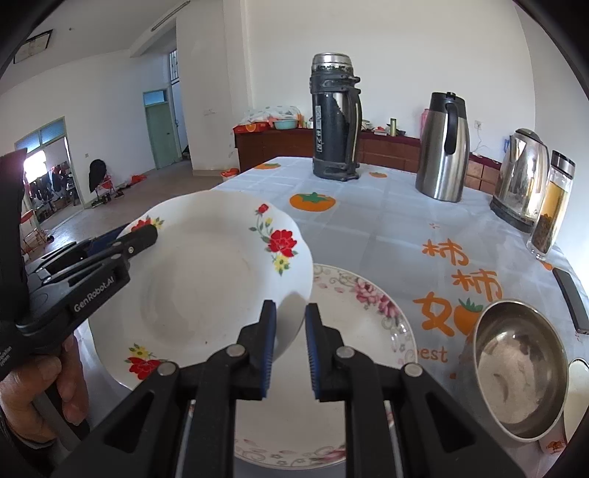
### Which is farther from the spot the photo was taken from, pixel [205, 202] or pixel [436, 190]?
pixel [436, 190]

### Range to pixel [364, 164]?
around 665 mm

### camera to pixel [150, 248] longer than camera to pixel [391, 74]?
no

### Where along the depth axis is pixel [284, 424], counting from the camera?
around 123 mm

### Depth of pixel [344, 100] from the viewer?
around 421 mm

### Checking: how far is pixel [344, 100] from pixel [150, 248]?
around 493 mm

